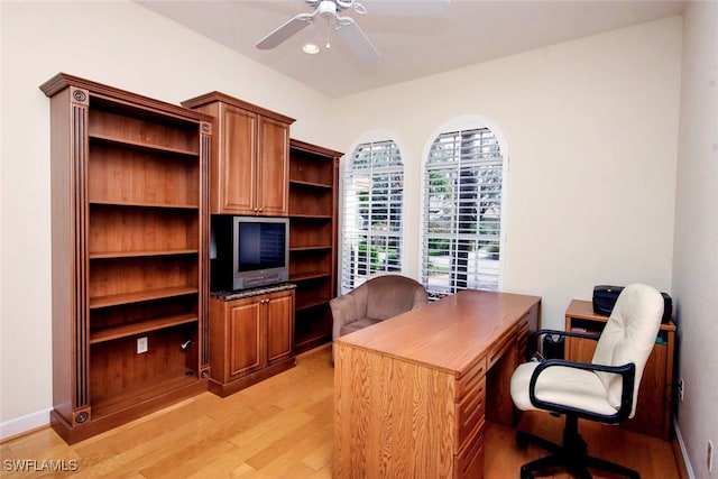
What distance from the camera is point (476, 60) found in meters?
3.63

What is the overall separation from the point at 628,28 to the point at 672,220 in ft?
5.19

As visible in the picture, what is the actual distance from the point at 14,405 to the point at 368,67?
3.97 m

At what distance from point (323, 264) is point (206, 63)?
96.3 inches

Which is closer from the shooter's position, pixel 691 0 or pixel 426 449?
pixel 426 449

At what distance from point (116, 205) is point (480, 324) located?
8.85 feet

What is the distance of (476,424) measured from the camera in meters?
1.80

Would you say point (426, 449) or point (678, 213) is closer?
point (426, 449)

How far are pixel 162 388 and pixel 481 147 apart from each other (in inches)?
139

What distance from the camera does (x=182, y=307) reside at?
3.21 meters

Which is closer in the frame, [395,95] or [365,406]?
[365,406]

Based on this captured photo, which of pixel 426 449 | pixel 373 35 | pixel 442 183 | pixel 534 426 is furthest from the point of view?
pixel 442 183

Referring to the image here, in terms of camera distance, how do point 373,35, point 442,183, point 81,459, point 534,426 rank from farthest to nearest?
point 442,183
point 373,35
point 534,426
point 81,459

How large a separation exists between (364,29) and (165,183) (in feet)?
6.88

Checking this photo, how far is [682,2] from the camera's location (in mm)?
2641

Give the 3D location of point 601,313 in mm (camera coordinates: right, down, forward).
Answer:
(1800, 549, 2734)

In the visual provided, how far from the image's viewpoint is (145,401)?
2.69m

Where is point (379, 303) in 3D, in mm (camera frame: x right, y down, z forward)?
(216, 667, 3848)

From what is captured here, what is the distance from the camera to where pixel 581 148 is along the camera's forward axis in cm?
320

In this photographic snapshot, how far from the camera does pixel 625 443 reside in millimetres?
2410

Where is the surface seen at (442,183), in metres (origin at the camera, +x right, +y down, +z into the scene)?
(0.88, -0.59, 3.90)

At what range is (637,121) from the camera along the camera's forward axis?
297 centimetres

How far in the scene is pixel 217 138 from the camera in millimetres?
2967
